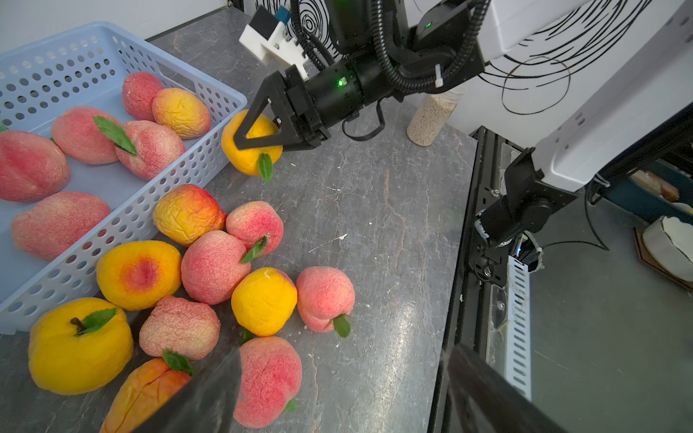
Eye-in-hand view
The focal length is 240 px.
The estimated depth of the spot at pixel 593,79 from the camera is 0.491 m.
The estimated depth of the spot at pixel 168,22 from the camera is 0.546 m.
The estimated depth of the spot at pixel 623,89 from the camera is 0.242 m.
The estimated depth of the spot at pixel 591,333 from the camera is 0.405 m.
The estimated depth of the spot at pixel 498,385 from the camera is 0.071 m.
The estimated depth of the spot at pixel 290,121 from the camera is 0.256 m.
